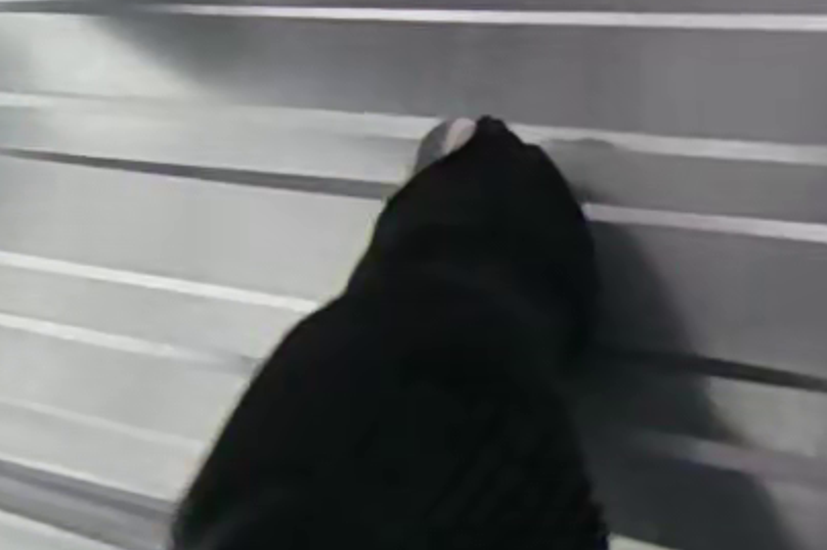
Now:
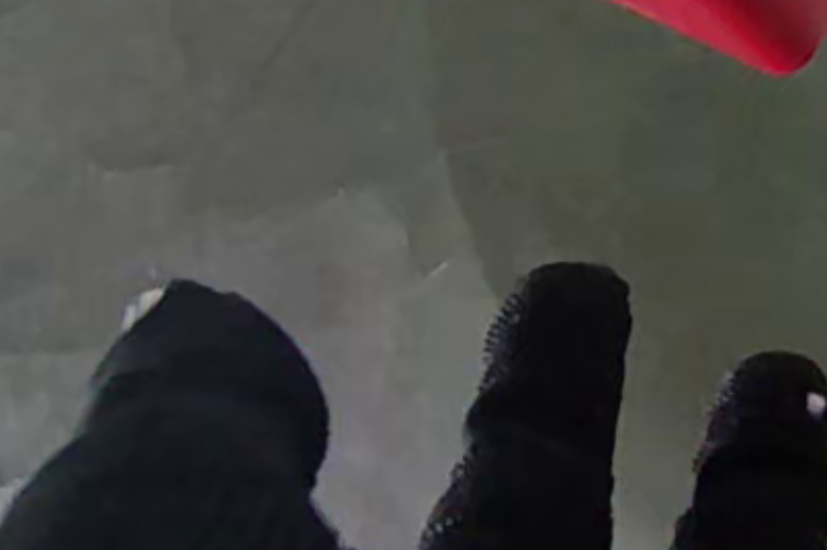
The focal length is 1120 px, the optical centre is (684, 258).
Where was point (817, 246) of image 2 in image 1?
out of view
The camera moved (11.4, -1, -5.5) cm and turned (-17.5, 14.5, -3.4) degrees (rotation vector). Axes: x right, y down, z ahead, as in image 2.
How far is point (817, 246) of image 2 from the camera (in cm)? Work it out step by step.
Same point in image 1: out of view, so can't triangulate
Depth ≈ 61.3 cm
